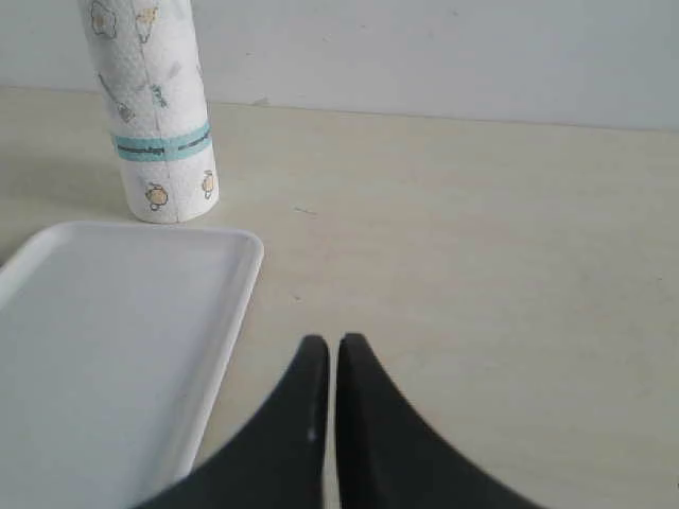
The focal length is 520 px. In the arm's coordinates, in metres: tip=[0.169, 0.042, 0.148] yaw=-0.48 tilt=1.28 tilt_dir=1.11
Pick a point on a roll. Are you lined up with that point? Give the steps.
Roll: at (153, 117)
Where the gripper would land if it went straight down: below the picture
Offset right in the picture ~ -0.147 m
Offset up in the picture ~ 0.310 m
Picture right, in the arm's axes = (cos(yaw), sin(yaw)) = (cos(-0.48), sin(-0.48)) = (0.887, -0.462)
Picture up, in the arm's axes = (-sin(yaw), cos(yaw)) = (0.462, 0.887)
Move = offset right * picture right + offset up * picture up = -0.147 * (0.887, -0.462) + 0.310 * (0.462, 0.887) = (0.013, 0.343) m
Goal = tip + move = (0.169, 0.042) + (0.013, 0.343) = (0.182, 0.385) m
Distance to move = sqrt(0.013**2 + 0.343**2) = 0.343 m
Lined up (within 0.02 m)? 0.343 >= 0.02, so no
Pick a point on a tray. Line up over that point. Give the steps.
Tray: at (228, 287)
Where the gripper would land if it went straight down: below the picture
Offset right in the picture ~ -0.086 m
Offset up in the picture ~ 0.216 m
Picture right, in the arm's axes = (cos(yaw), sin(yaw)) = (cos(-0.48), sin(-0.48)) = (0.887, -0.462)
Picture up, in the arm's axes = (-sin(yaw), cos(yaw)) = (0.462, 0.887)
Move = offset right * picture right + offset up * picture up = -0.086 * (0.887, -0.462) + 0.216 * (0.462, 0.887) = (0.024, 0.231) m
Goal = tip + move = (0.169, 0.042) + (0.024, 0.231) = (0.193, 0.273) m
Distance to move = sqrt(0.024**2 + 0.231**2) = 0.232 m
Already lined up (within 0.02 m)? 0.232 >= 0.02, so no
